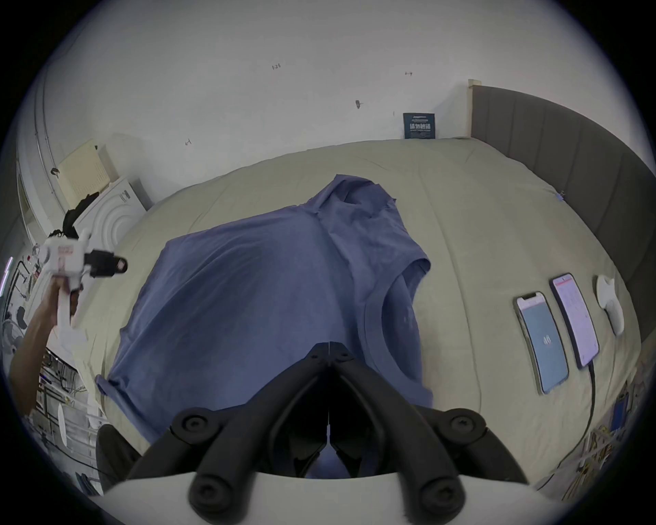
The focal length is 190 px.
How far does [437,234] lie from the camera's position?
0.293m

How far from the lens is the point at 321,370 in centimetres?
8.1

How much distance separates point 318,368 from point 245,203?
0.533 meters

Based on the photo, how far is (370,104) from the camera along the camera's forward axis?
0.725m

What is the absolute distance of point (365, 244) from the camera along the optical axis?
10.95 inches

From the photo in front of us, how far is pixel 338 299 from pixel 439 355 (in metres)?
0.138

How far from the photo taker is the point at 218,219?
48.0 centimetres

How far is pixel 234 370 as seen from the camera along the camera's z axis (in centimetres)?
20.4

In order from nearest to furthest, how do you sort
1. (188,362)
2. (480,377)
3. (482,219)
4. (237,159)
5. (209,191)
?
(480,377)
(188,362)
(482,219)
(209,191)
(237,159)

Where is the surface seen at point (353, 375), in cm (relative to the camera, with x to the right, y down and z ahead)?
(1.1, 4.8, 7.3)

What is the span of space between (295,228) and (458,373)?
0.327 metres

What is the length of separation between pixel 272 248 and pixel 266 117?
0.869 meters

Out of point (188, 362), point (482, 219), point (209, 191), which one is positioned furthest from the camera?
point (209, 191)

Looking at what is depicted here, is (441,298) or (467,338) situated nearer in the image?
(467,338)

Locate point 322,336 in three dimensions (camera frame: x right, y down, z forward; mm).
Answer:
(-6, 84, 211)

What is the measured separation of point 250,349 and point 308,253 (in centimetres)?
16.1

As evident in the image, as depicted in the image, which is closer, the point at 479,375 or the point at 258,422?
the point at 258,422

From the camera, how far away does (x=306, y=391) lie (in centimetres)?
6.8

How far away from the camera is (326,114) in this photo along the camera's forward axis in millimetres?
772

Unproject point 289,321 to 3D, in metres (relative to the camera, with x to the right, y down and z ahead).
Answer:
(-0.049, 0.075, 0.236)

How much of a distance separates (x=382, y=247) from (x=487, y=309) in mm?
170

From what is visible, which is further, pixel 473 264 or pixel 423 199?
pixel 423 199

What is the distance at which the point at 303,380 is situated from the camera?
0.234 ft
